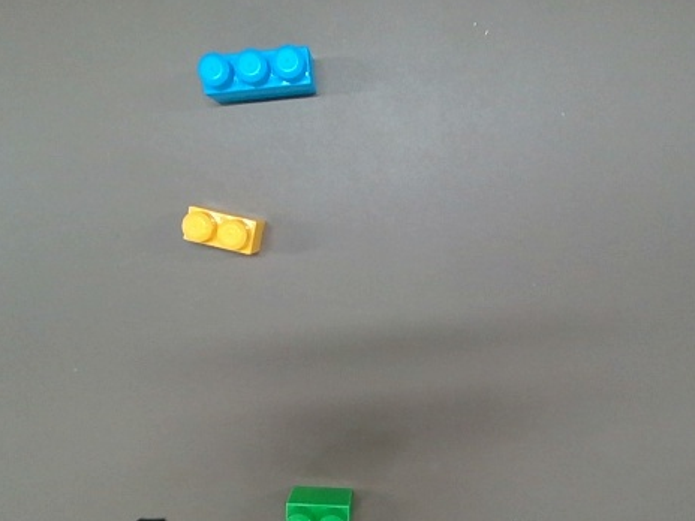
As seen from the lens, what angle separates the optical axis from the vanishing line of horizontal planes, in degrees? 84 deg
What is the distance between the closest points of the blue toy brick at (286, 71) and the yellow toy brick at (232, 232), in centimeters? 9.4 centimeters
